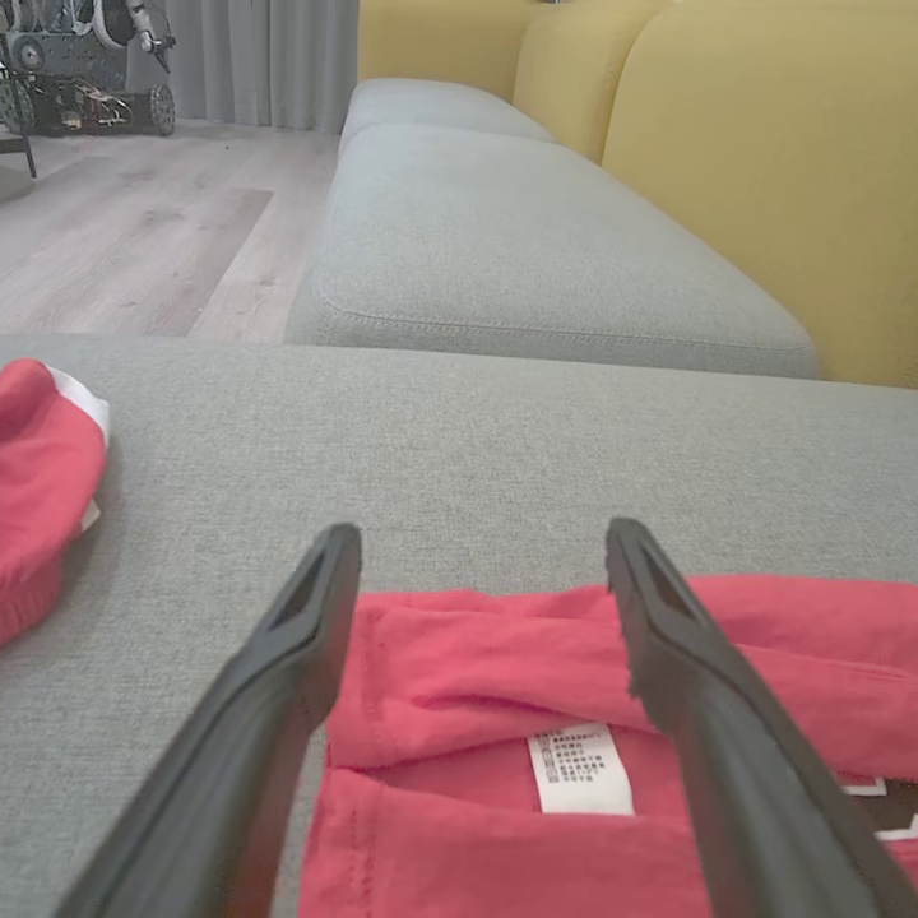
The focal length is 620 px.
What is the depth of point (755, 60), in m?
0.881
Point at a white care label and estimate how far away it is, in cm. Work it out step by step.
Location: (584, 786)
Opposite edges: (537, 784), (622, 766)
Size in the image = √((622 - 537)² + (784 - 766)²) = 87 px
Actual size ≈ 2.6 cm
Distance from the camera = focal length × actual size / size in the image = 620 × 2.6 / 87 = 18.5 cm
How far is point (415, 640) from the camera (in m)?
0.196
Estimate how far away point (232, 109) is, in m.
3.182
